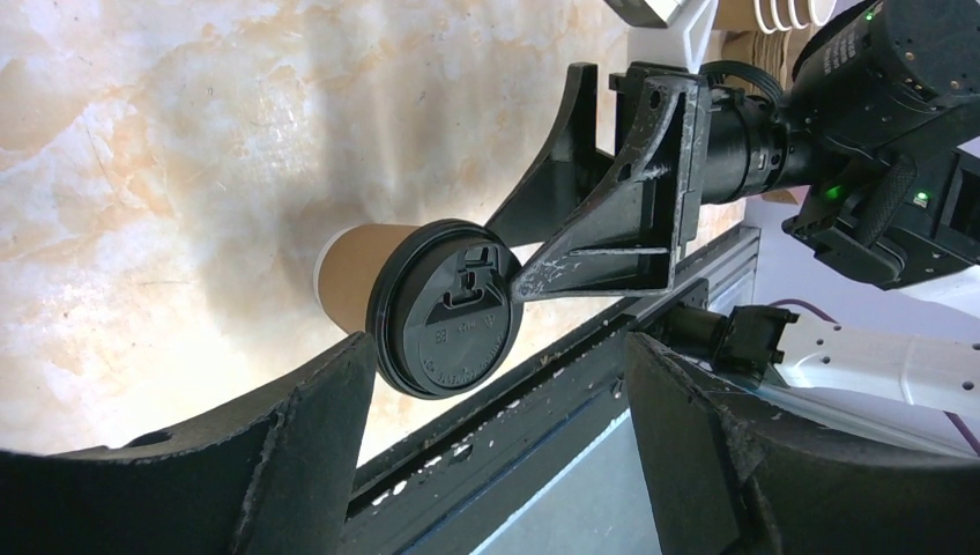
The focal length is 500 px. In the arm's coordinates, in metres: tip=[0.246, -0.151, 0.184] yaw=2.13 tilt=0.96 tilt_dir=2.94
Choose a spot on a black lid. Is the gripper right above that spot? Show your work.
Black lid: at (444, 315)
Where the gripper would land: (273, 259)
Gap right in the picture ≈ 0.036 m
Gap up in the picture ≈ -0.016 m
Picture right, in the arm's axes = (cos(yaw), sin(yaw)) = (cos(2.13), sin(2.13)) = (-0.531, 0.848)
Picture up, in the arm's axes = (-sin(yaw), cos(yaw)) = (-0.848, -0.531)
Move = gap right × picture right + gap up × picture up = 0.036 × (-0.531, 0.848) + (-0.016) × (-0.848, -0.531) = (-0.006, 0.039) m
New position = tip + move = (0.246, -0.151) + (-0.006, 0.039) = (0.240, -0.112) m
Distance to move = √((-0.006)² + 0.039²) = 0.039 m
Lined up (within 0.02 m)? 0.039 ≥ 0.02, so no
